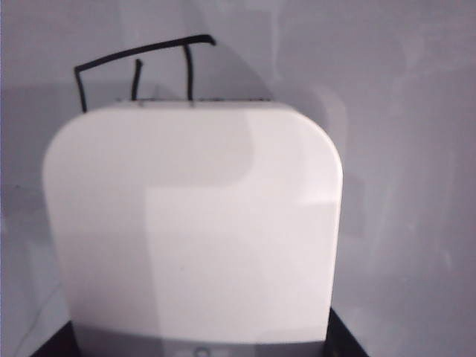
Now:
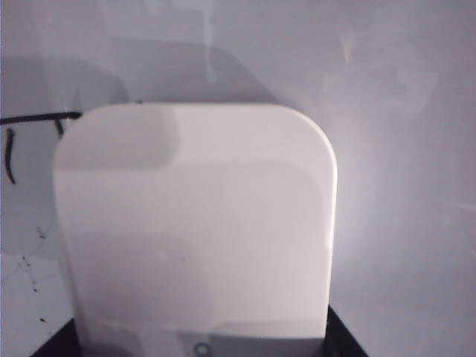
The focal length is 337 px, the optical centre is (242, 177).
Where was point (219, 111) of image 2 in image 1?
moved
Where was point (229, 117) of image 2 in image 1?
moved
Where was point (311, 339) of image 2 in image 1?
moved
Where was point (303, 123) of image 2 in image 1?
moved
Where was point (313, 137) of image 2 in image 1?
moved
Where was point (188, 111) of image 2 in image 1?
moved
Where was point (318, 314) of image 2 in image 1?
moved
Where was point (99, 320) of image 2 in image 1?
moved
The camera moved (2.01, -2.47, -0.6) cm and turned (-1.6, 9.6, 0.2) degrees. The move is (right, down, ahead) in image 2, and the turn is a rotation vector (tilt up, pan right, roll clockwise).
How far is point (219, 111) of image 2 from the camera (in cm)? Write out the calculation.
Match in image 1: it moved, so can't triangulate
Estimated depth ≈ 7.2 cm
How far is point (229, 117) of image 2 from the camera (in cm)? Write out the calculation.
Match in image 1: it moved, so can't triangulate
Estimated depth ≈ 7.2 cm
